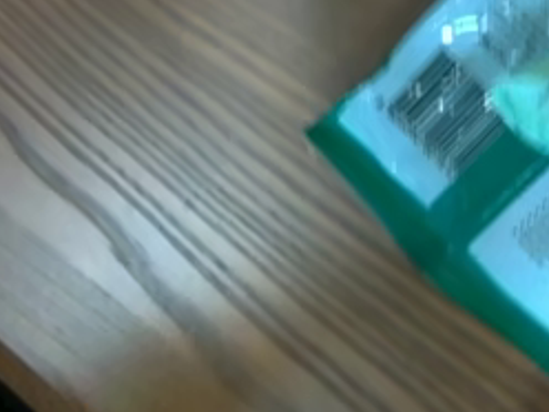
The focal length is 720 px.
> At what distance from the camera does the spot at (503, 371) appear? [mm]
266mm
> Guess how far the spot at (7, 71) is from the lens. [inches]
14.6in
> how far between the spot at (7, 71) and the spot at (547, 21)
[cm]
26.0cm
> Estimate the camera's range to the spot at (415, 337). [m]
0.282m
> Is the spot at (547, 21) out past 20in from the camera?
No
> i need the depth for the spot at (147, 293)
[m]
0.344m
